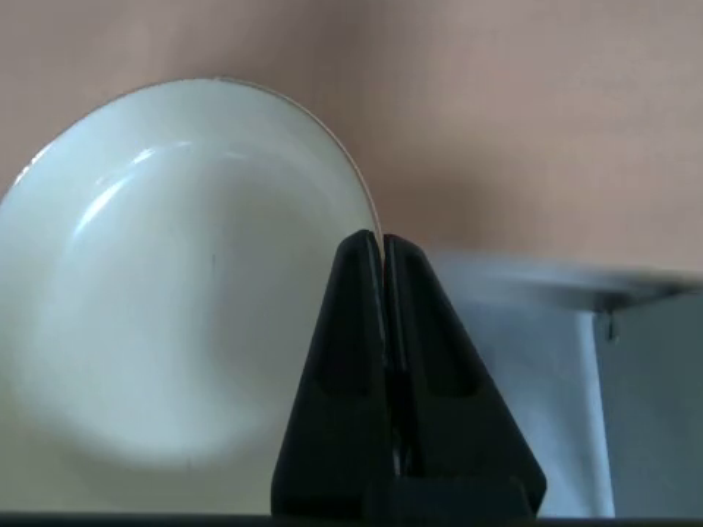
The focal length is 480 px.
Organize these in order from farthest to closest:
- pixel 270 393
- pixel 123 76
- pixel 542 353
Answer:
pixel 542 353
pixel 123 76
pixel 270 393

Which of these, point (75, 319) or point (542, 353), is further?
point (542, 353)

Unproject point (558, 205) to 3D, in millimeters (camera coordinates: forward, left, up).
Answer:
(190, -82, 23)

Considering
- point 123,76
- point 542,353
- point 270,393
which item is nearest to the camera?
point 270,393

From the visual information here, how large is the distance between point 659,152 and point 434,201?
8.7cm

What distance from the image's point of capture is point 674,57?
19.2 cm

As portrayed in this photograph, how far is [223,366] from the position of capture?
6.37 inches

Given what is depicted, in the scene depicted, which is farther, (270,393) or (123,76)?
(123,76)

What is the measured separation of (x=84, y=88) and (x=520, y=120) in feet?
0.759

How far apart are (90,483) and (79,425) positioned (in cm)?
2.0

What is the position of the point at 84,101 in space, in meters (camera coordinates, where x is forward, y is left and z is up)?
(0.260, 0.148, 0.090)

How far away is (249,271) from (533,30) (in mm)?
161

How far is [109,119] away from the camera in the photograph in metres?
0.170

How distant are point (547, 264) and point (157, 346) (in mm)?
148

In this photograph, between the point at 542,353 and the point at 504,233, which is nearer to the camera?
the point at 504,233

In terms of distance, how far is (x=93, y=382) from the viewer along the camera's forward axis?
16.4cm

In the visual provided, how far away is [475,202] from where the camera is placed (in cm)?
19.8

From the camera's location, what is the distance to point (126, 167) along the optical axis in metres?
0.178

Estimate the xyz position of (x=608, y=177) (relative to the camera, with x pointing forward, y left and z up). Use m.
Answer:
(0.187, -0.100, 0.034)

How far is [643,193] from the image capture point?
0.183 metres

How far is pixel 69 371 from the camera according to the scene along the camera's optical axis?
0.540 ft

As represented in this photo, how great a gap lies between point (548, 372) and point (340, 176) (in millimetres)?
810

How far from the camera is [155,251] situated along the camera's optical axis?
0.175m
